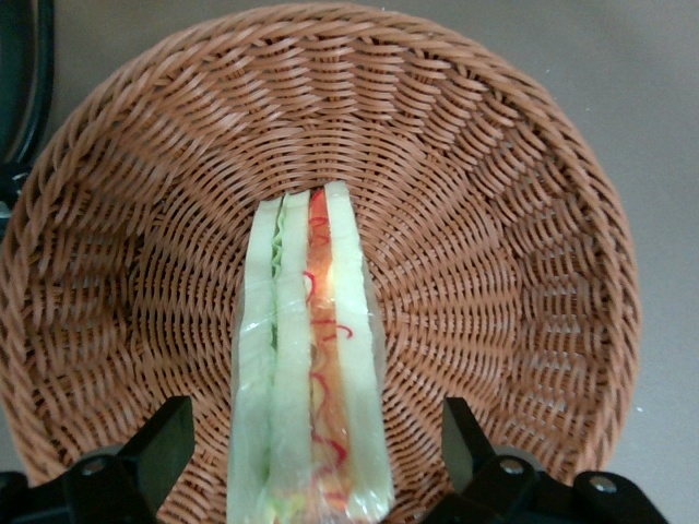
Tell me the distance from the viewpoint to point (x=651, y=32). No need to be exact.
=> 25 cm
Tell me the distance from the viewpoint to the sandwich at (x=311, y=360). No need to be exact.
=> 15 cm
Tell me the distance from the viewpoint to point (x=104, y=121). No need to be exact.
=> 18 cm
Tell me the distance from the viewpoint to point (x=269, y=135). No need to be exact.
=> 23 cm
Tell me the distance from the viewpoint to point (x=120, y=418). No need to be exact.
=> 22 cm
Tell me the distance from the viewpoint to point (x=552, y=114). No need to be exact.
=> 19 cm
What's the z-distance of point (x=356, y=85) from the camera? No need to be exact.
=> 21 cm
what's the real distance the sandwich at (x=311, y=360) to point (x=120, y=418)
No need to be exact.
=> 13 cm
